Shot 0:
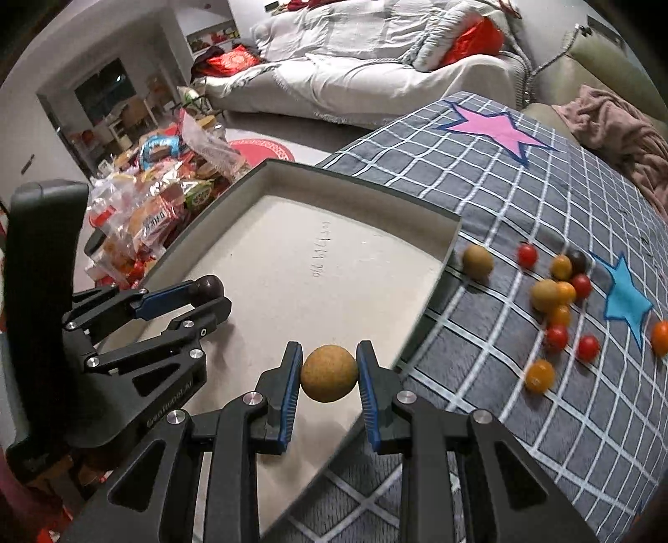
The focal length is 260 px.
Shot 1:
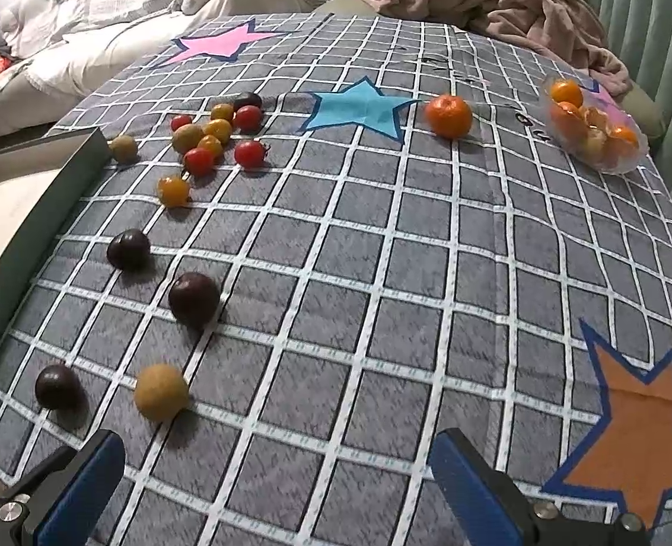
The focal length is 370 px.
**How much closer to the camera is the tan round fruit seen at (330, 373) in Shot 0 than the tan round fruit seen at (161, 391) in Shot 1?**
3.4 cm

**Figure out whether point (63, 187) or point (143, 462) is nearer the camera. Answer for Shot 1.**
point (143, 462)

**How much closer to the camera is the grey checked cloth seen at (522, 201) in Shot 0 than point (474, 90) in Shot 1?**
13.5 cm

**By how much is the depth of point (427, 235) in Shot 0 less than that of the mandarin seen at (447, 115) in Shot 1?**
6.8 cm

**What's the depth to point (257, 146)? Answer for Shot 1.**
24.9 cm

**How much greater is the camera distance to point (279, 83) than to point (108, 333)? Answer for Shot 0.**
106.6 cm

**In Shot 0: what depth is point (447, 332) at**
16.2 cm

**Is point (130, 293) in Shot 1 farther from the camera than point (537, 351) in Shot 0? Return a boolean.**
true

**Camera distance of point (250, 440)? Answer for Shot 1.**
14.6 cm

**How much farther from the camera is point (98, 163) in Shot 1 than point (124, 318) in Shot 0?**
13.8 cm

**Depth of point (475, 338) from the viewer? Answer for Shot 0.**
15.5 cm

